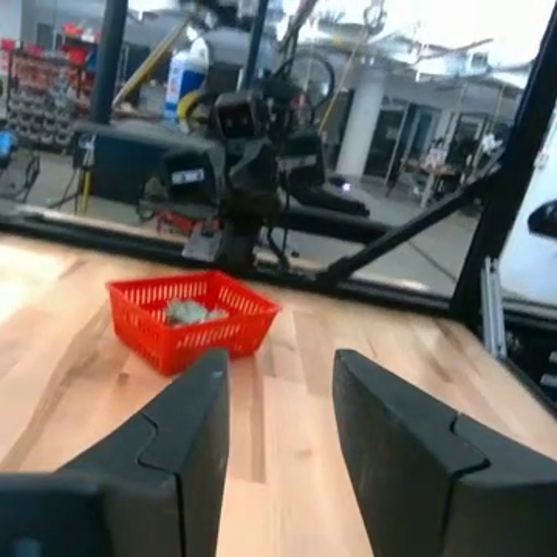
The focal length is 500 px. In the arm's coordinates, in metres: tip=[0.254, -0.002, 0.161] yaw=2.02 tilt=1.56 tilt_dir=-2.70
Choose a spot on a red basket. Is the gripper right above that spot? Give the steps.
Red basket: at (166, 345)
Going straight down, the gripper lands: below the picture
Offset right in the picture ~ -0.042 m
Offset up in the picture ~ 0.286 m
Picture right, in the arm's axes = (cos(yaw), sin(yaw)) = (cos(2.02), sin(2.02)) = (-0.434, 0.901)
Picture up, in the arm's axes = (-sin(yaw), cos(yaw)) = (-0.901, -0.434)
Move = offset right * picture right + offset up * picture up = -0.042 * (-0.434, 0.901) + 0.286 * (-0.901, -0.434) = (-0.239, -0.162) m
Goal = tip + move = (0.254, -0.002) + (-0.239, -0.162) = (0.015, -0.164) m
Length of the move = sqrt((-0.239)**2 + (-0.162)**2) = 0.289 m
Lined up (within 0.02 m)? 0.289 >= 0.02, so no
